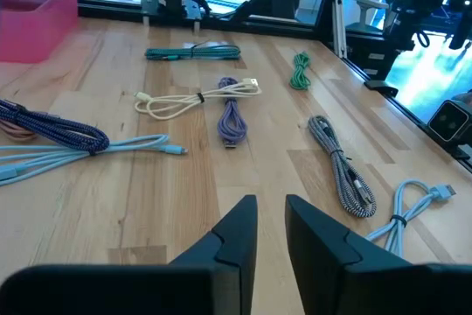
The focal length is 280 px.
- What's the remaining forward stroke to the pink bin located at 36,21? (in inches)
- 12.4 inches.
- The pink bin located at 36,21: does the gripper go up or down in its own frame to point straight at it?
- Up.
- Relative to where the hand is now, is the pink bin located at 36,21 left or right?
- Left.
